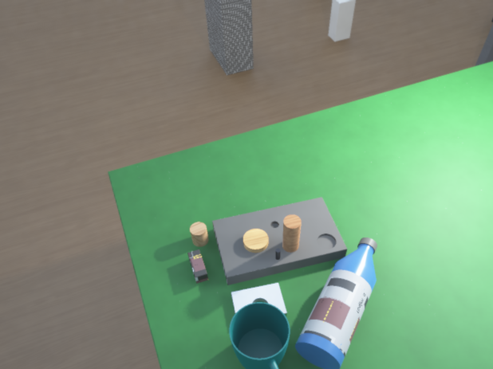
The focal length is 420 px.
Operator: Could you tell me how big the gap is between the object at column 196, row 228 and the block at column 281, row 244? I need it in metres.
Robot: 0.013 m.
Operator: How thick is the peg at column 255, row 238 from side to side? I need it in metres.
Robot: 0.043 m.
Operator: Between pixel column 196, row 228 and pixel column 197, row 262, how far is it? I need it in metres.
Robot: 0.064 m.
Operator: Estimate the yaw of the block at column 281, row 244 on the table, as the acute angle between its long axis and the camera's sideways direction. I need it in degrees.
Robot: 14°.
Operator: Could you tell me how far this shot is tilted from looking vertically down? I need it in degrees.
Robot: 43°.
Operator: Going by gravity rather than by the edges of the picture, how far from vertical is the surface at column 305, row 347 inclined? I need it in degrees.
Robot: 0°.
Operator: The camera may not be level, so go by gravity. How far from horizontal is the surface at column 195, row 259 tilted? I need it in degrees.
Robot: 0°.
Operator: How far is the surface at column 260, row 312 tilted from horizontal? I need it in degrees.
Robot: 86°.
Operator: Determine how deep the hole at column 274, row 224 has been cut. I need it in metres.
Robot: 0.006 m.
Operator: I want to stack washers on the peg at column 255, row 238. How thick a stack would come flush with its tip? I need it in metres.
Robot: 0.011 m.
